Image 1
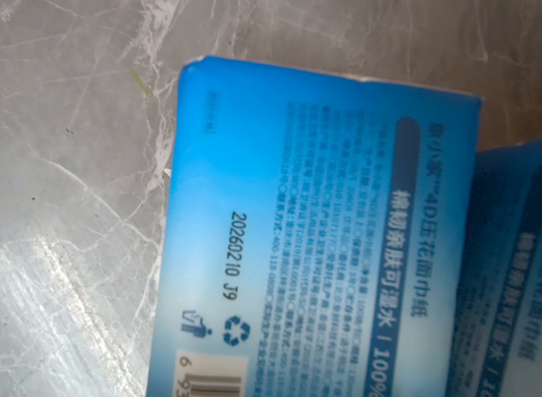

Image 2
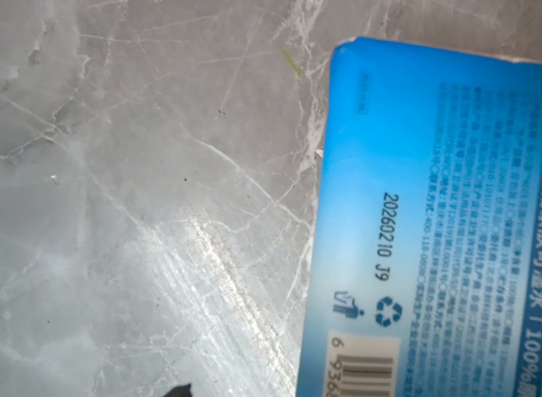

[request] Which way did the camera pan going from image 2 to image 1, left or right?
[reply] right
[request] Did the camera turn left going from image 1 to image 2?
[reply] yes
